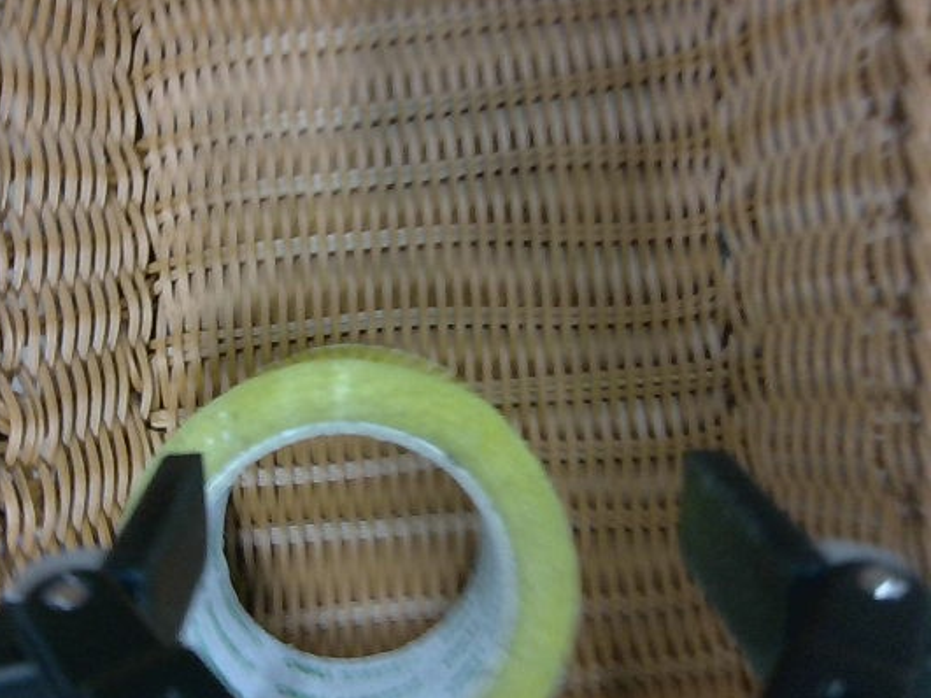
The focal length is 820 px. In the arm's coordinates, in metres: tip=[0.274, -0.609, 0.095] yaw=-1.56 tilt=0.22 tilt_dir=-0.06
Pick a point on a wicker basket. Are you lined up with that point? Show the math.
Wicker basket: pixel (570, 128)
Spot straight below the gripper: (433, 439)
Error right in the image ~ 0.045 m
Error up in the image ~ 0.085 m
Image right, in the arm's axes = (cos(yaw), sin(yaw)) = (cos(-1.56), sin(-1.56)) = (0.011, -1.000)
Image up, in the arm's axes = (-sin(yaw), cos(yaw)) = (1.000, 0.011)
Move = error right * image right + error up * image up = 0.045 * (0.011, -1.000) + 0.085 * (1.000, 0.011) = (0.085, -0.044) m
Target = tip + move = (0.274, -0.609) + (0.085, -0.044) = (0.359, -0.653) m
Length of the move = sqrt(0.085**2 + (-0.044)**2) = 0.096 m
Lined up (within 0.02 m)? 0.096 >= 0.02, so no
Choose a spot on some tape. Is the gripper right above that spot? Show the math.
Tape: pixel (500, 646)
Spot straight below the gripper: (433, 439)
Error right in the image ~ 0.016 m
Error up in the image ~ -0.053 m
Image right, in the arm's axes = (cos(yaw), sin(yaw)) = (cos(-1.56), sin(-1.56)) = (0.011, -1.000)
Image up, in the arm's axes = (-sin(yaw), cos(yaw)) = (1.000, 0.011)
Move = error right * image right + error up * image up = 0.016 * (0.011, -1.000) + (-0.053) * (1.000, 0.011) = (-0.053, -0.017) m
Target = tip + move = (0.274, -0.609) + (-0.053, -0.017) = (0.221, -0.626) m
Length of the move = sqrt((-0.053)**2 + (-0.017)**2) = 0.056 m
Lined up (within 0.02 m)? 0.056 >= 0.02, so no
